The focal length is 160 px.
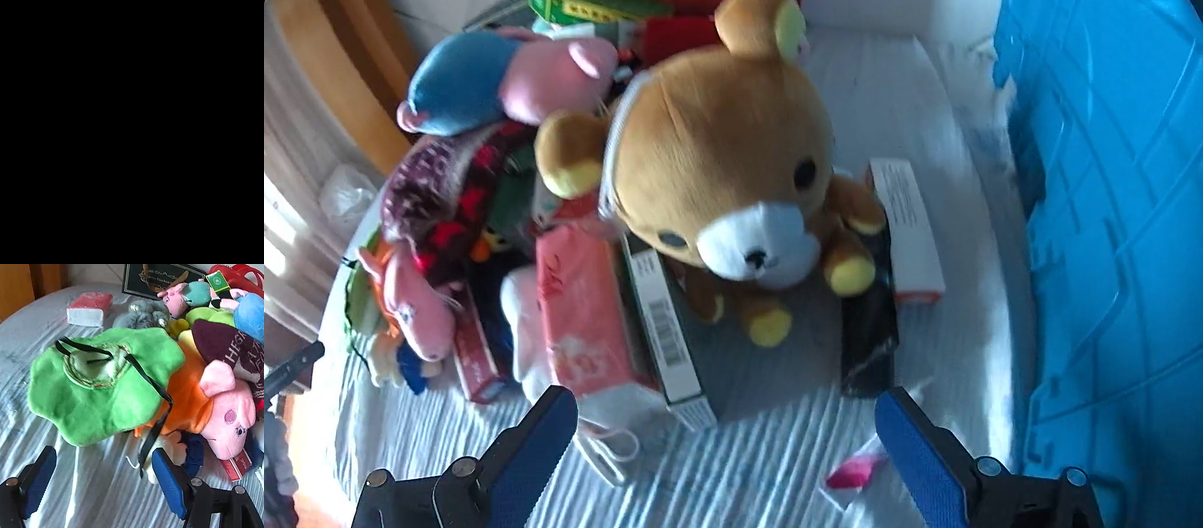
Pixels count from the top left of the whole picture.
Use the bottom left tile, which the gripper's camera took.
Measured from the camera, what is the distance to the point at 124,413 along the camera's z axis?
0.169 metres

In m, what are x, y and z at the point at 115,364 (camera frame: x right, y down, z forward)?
(-0.021, -0.039, 0.205)

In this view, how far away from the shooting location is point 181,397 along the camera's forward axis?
182mm

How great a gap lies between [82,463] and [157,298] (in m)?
0.561

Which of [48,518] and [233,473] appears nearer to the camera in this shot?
[48,518]

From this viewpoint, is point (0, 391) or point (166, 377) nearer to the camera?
point (166, 377)

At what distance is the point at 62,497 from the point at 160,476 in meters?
0.137

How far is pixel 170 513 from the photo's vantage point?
0.562 feet

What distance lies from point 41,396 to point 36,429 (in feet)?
0.187

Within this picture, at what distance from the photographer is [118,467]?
0.644 feet

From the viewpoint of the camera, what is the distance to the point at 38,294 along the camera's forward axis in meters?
0.546

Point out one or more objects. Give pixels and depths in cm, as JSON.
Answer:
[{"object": "black gift box", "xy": [156, 276], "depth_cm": 44.6}, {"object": "red-and-white pack", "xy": [90, 308], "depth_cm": 32.1}, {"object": "pink pig plush", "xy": [229, 418], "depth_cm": 17.8}]

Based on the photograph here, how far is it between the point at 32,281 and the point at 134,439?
0.741m

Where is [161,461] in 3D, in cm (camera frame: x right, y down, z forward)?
(2.0, 4.2, 10.1)

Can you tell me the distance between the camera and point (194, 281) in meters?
0.414

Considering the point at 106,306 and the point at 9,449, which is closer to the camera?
the point at 9,449

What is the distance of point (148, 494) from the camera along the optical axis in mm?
183

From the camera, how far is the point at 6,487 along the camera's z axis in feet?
0.173
